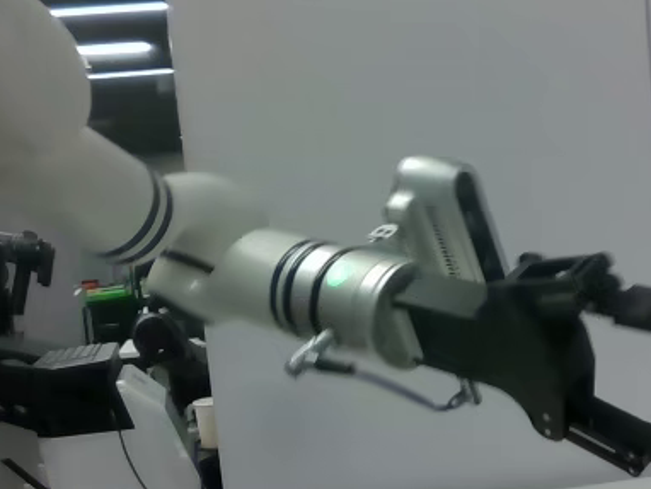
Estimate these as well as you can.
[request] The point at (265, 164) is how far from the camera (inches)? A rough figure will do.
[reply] 33
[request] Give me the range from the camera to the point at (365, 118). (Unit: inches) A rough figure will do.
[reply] 34
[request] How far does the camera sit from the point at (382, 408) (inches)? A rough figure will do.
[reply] 34
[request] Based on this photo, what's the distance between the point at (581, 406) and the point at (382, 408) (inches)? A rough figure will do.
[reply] 13
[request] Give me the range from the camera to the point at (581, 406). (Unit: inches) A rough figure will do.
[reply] 21
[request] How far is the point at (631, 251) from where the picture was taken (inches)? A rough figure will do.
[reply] 35
